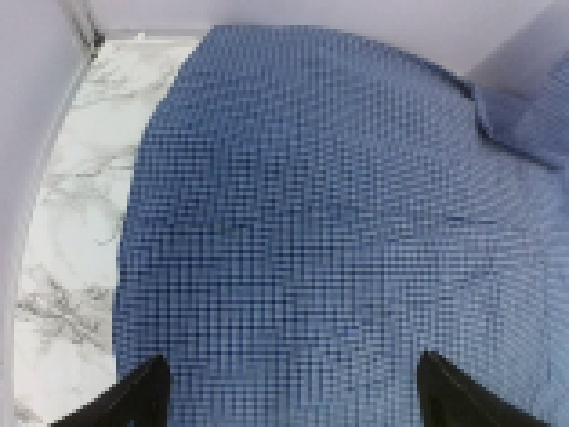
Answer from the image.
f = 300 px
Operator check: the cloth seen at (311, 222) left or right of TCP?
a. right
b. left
a
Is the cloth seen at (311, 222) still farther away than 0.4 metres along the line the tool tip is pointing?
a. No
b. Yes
a
